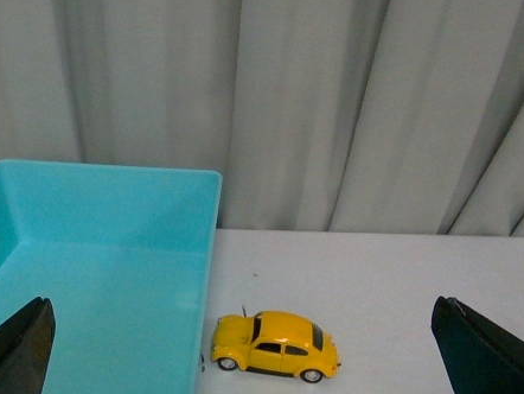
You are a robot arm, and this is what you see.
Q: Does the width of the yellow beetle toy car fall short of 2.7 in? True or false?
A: true
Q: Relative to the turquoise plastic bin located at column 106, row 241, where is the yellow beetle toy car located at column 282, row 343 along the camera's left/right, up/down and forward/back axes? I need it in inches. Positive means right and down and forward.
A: (+6.7, +2.7, -6.3)
